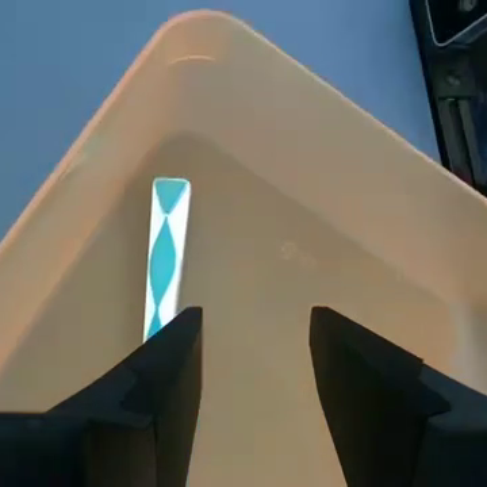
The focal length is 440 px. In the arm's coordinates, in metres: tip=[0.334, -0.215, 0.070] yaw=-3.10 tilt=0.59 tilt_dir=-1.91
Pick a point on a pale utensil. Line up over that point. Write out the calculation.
Pale utensil: pixel (168, 257)
Spot straight below the gripper: (199, 328)
Offset right in the picture ≈ -0.014 m
Offset up in the picture ≈ 0.026 m
Picture right, in the arm's axes = (cos(yaw), sin(yaw)) = (cos(-3.10), sin(-3.10)) = (-0.999, -0.042)
Picture up, in the arm's axes = (-sin(yaw), cos(yaw)) = (0.042, -0.999)
Move = offset right × picture right + offset up × picture up = -0.014 × (-0.999, -0.042) + 0.026 × (0.042, -0.999) = (0.015, -0.025) m
Goal = tip + move = (0.334, -0.215) + (0.015, -0.025) = (0.349, -0.240) m
Distance to move = √(0.015² + (-0.025)²) = 0.029 m
Lined up before moving (within 0.02 m)? 0.029 ≥ 0.02, so no
